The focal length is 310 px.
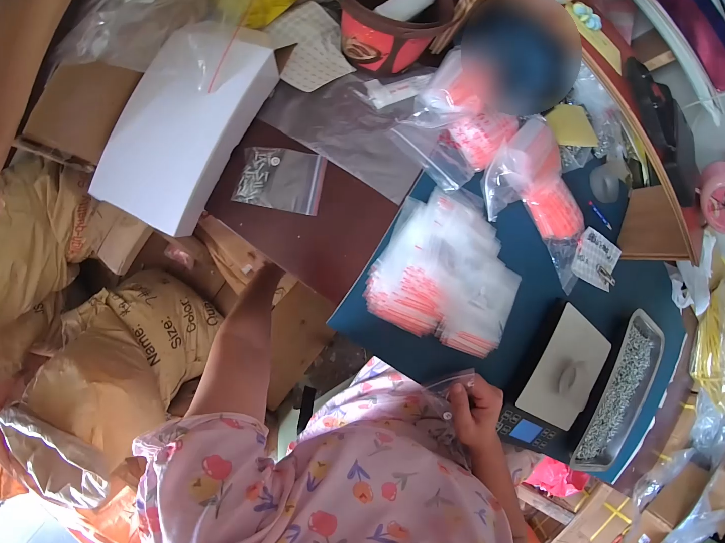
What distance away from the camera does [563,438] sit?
38.3cm

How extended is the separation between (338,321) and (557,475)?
0.773 metres

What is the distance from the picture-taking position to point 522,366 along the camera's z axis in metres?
0.364

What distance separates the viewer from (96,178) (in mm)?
234

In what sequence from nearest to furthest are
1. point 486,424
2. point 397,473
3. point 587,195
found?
point 397,473 → point 486,424 → point 587,195

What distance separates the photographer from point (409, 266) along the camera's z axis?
1.111 ft

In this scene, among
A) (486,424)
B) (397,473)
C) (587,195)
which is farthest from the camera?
(587,195)

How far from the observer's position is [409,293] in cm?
33.4

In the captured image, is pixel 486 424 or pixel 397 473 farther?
pixel 486 424

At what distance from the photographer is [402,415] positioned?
1.392 ft

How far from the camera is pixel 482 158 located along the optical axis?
0.343 m

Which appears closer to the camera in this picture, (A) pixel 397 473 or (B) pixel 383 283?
(A) pixel 397 473

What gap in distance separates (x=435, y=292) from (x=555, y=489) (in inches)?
31.44

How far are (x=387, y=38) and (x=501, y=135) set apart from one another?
183mm

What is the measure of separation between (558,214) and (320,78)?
349mm

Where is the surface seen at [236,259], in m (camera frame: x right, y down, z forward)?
(-0.293, -0.029, 0.680)

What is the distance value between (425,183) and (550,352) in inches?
10.92

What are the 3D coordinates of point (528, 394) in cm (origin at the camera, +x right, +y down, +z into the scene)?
(22.2, 16.0, 34.3)

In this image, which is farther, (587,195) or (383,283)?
(587,195)

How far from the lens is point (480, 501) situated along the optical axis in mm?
233

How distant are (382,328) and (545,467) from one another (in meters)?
0.759

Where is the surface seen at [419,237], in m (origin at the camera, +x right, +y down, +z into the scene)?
(0.064, -0.039, 0.344)

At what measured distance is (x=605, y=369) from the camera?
396 mm
